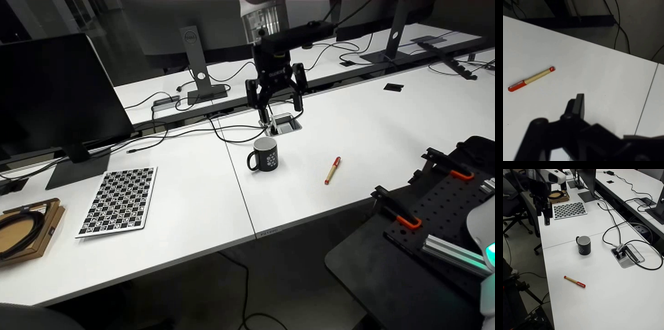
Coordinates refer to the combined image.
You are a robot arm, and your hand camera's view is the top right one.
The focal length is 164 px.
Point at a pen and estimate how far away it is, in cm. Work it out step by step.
Location: (531, 79)
Edge pixels: (508, 90), (554, 67)
Size in the image = sqrt((554 - 508)^2 + (90 - 67)^2) = 51 px
Actual size: about 13.5 cm
Distance = focal length * actual size / size in the image = 164 * 13.5 / 51 = 43.4 cm
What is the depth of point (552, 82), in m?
0.444
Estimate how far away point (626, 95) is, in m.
0.451
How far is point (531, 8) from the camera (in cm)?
125.4
